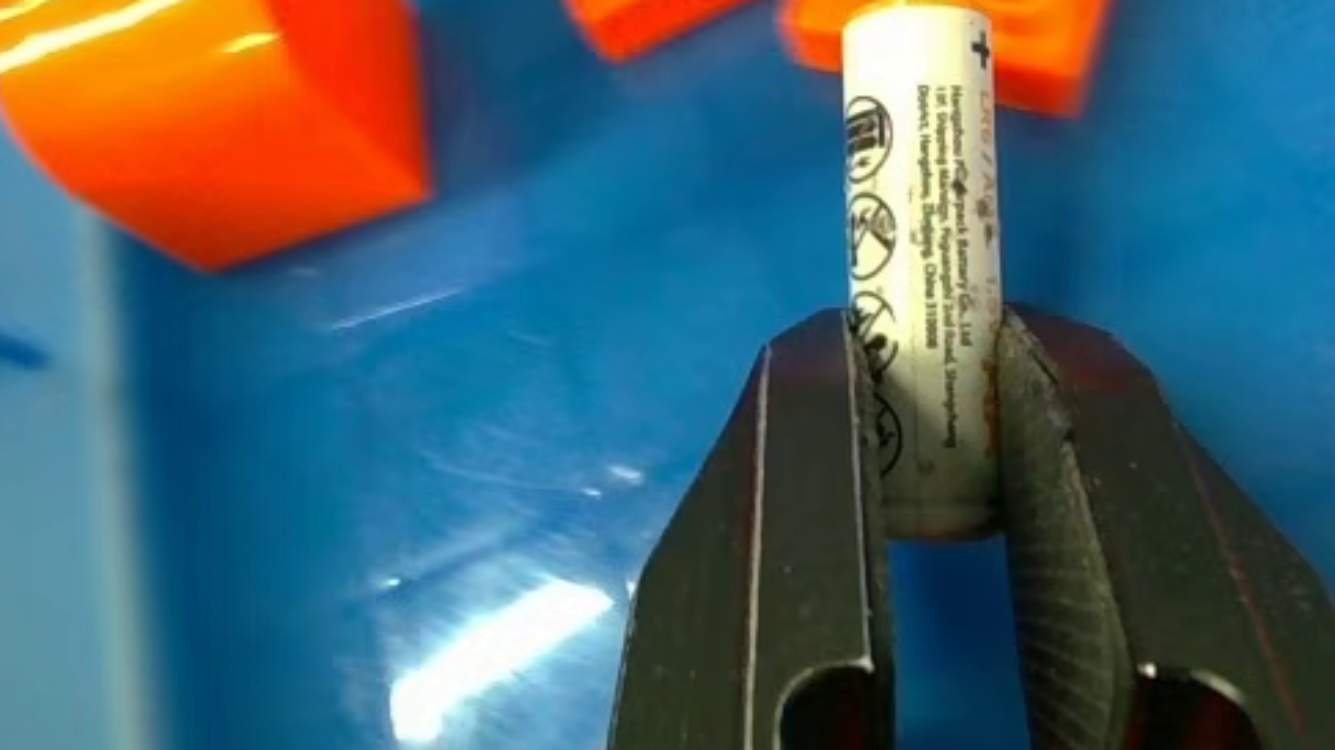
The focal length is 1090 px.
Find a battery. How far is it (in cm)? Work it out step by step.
Location: (921, 248)
Edges: (849, 270), (1000, 265)
Apparent size = √((1000 - 849)² + (270 - 265)²) = 151 px
Actual size ≈ 1.3 cm
Depth = focal length × actual size / apparent size = 1090 × 1.3 / 151 = 9.4 cm
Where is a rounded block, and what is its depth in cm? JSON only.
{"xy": [204, 67], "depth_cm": 10.6}
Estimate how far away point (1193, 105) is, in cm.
11.2
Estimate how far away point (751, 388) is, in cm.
8.5
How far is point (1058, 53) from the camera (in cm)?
10.9
